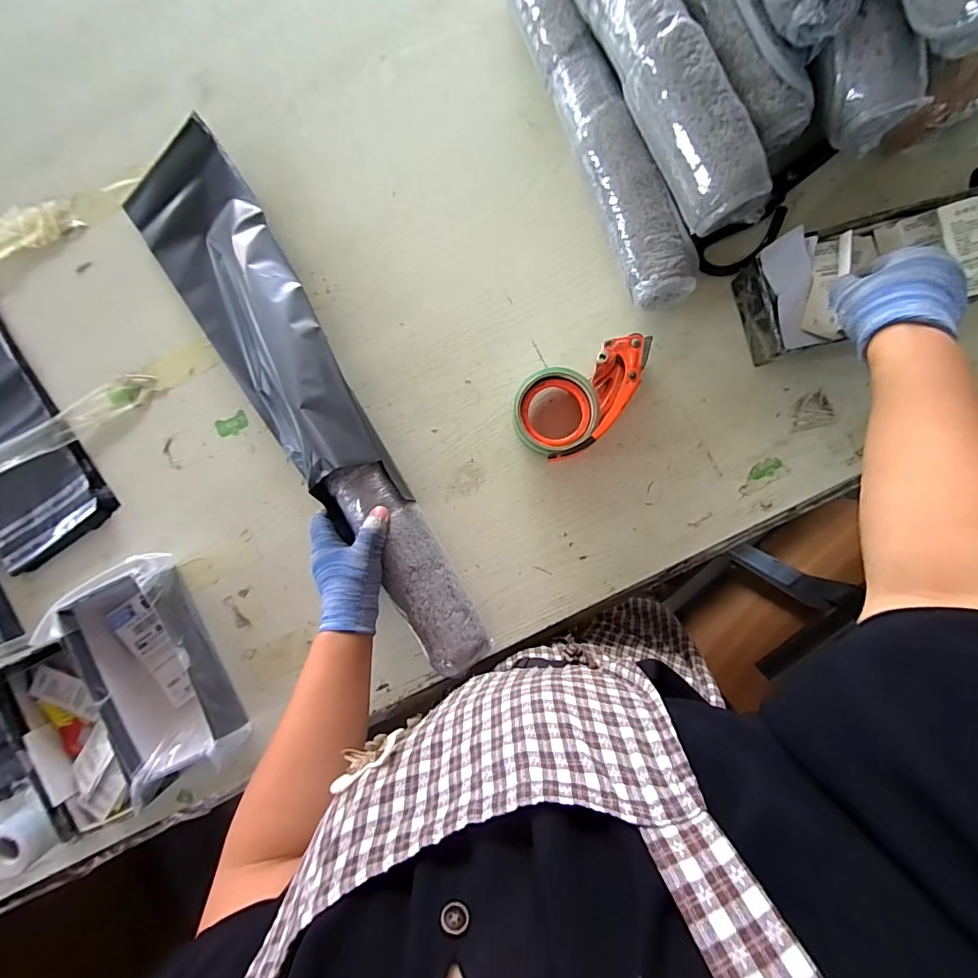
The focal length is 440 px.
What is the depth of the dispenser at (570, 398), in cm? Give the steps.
Edge pixels: (513, 418), (649, 356)
Physical size ≈ 16.1 cm
Size in pixels = √((649 − 513)² + (418 − 356)²) = 149 px
Depth = focal length × physical size ÷ size in pixels = 440 × 16.1 ÷ 149 = 47.5 cm
